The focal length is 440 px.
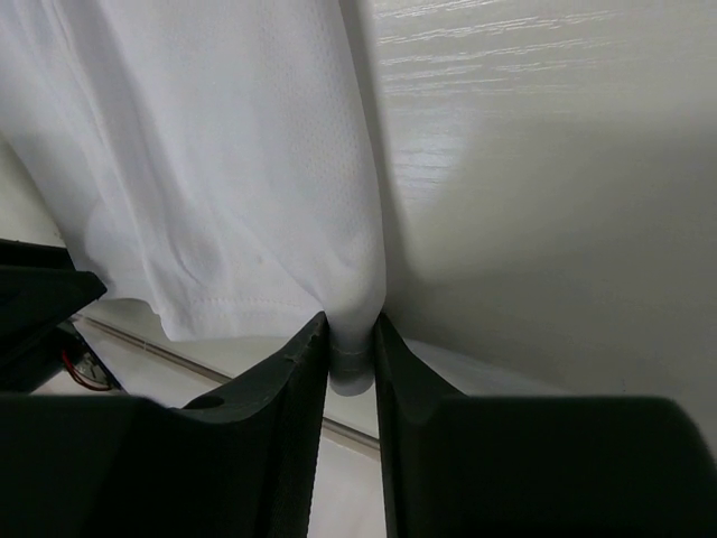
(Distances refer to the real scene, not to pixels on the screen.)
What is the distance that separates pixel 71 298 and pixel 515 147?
0.755 ft

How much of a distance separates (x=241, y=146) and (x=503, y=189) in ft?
0.257

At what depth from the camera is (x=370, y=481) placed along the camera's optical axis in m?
0.217

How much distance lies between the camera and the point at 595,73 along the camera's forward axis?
76 mm

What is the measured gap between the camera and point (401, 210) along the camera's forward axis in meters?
0.115

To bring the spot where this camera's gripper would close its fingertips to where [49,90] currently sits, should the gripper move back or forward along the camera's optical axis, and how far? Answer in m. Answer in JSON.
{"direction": "forward", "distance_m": 0.025}

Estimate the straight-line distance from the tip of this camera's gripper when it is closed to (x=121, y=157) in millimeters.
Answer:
100

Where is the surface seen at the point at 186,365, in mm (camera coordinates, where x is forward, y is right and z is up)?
(280, -116, -64)

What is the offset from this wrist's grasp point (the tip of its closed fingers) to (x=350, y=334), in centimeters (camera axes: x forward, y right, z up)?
(-1.0, 0.0, -0.3)

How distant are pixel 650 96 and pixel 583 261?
0.118 ft

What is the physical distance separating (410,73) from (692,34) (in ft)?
0.160

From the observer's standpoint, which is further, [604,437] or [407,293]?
[407,293]

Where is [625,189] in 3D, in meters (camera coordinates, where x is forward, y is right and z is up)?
(0.084, 0.049, 0.015)

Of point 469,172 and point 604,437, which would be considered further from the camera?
point 469,172

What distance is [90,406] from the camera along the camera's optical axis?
1.42 inches

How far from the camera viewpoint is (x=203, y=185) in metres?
0.152

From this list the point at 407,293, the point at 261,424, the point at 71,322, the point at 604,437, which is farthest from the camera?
the point at 71,322

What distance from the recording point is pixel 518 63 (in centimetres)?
8.1

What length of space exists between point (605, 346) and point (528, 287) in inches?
0.92

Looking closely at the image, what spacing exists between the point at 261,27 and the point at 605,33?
0.075 metres

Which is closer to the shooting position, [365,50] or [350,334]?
[365,50]

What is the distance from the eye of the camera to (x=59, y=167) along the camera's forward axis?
0.208 meters

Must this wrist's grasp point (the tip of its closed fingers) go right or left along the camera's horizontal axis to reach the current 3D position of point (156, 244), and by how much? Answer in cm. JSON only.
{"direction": "left", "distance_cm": 7.6}

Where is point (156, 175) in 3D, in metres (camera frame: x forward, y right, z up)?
(0.159, -0.077, 0.033)

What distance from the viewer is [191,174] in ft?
0.499

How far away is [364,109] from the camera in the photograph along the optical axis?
0.103 meters

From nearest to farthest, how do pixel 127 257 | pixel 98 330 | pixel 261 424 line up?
1. pixel 261 424
2. pixel 127 257
3. pixel 98 330
